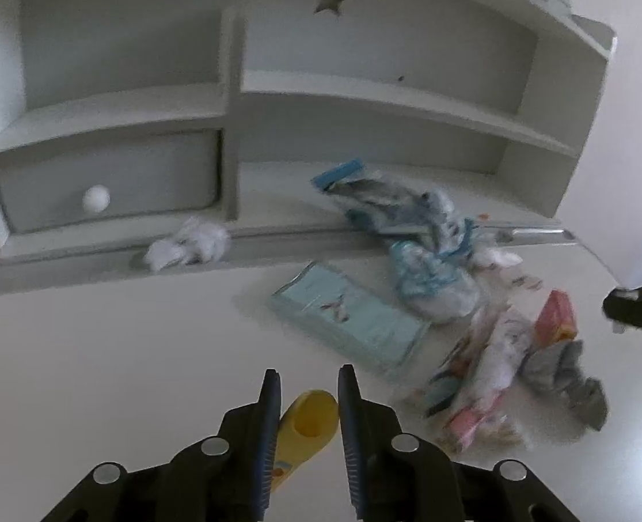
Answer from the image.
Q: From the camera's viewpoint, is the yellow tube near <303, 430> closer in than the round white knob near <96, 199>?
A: yes
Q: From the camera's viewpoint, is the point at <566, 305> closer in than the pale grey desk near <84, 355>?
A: no
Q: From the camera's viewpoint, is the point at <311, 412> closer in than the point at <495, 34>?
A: yes
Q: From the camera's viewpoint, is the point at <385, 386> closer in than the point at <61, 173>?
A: yes
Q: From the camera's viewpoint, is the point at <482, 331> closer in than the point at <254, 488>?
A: no
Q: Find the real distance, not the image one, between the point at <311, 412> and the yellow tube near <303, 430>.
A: ~0.7cm
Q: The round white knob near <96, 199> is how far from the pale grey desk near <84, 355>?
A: ~14.6cm
